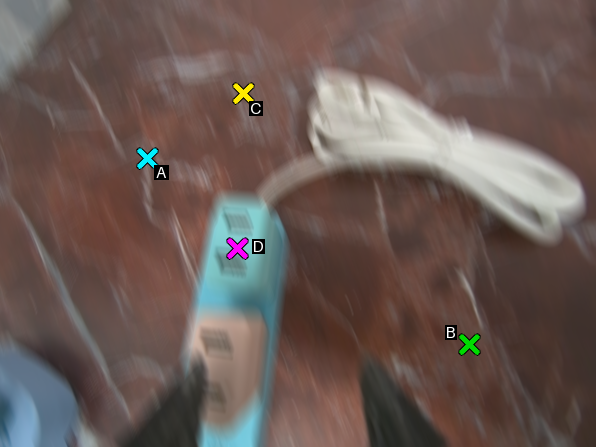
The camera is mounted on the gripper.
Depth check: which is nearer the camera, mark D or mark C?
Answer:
mark D
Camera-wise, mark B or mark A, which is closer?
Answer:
mark B
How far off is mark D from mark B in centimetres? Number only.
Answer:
15.5
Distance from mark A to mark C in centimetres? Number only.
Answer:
10.5
